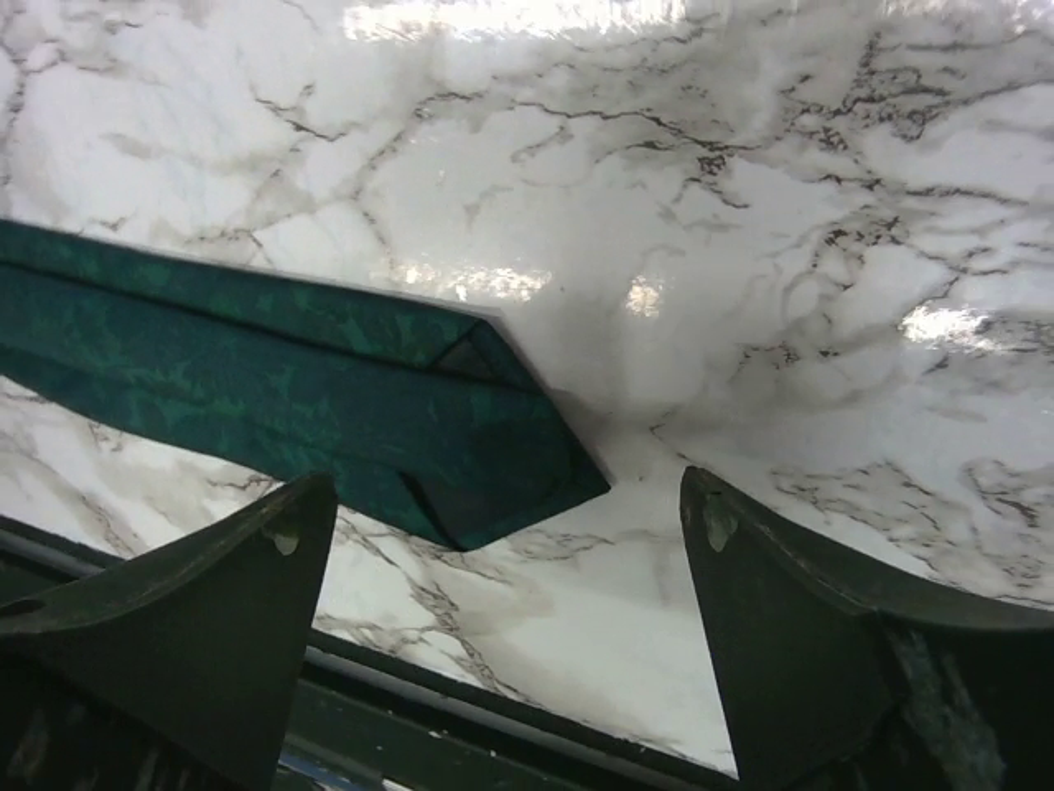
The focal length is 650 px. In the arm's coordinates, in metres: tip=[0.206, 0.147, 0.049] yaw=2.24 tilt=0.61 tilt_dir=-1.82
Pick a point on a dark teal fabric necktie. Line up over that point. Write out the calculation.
Dark teal fabric necktie: at (284, 378)
Where the gripper would land: (548, 434)
Error right in the picture ≈ -0.085 m
Error up in the picture ≈ 0.006 m
Picture right, in the arm's axes = (cos(yaw), sin(yaw)) = (cos(2.24), sin(2.24)) = (-0.620, 0.784)
Picture up, in the arm's axes = (-sin(yaw), cos(yaw)) = (-0.784, -0.620)
Move = error right * picture right + error up * picture up = -0.085 * (-0.620, 0.784) + 0.006 * (-0.784, -0.620) = (0.048, -0.070) m
New position = tip + move = (0.206, 0.147) + (0.048, -0.070) = (0.254, 0.077) m
Length of the move = sqrt(0.048^2 + (-0.070)^2) = 0.085 m
Lined up before moving (within 0.02 m)? 0.085 >= 0.02, so no
